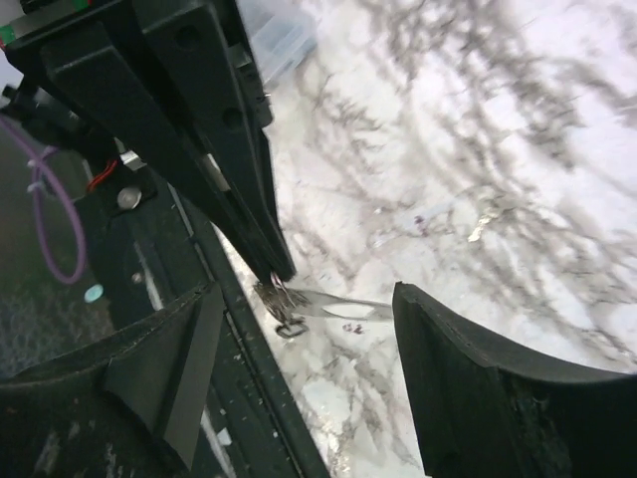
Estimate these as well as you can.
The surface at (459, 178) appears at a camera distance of 43.4 centimetres.
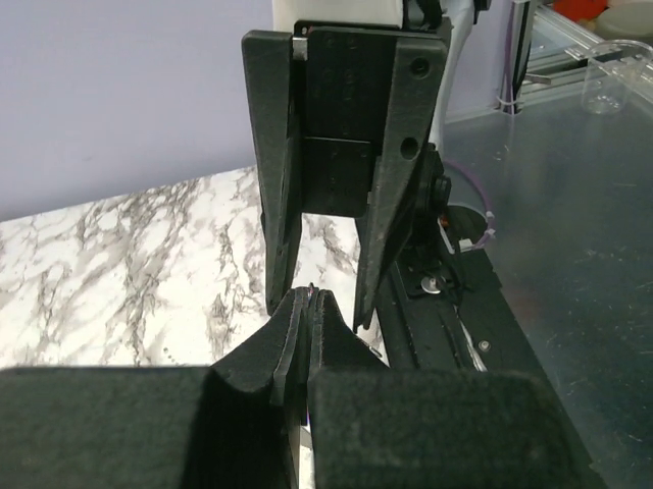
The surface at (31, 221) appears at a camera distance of 76.4 centimetres.
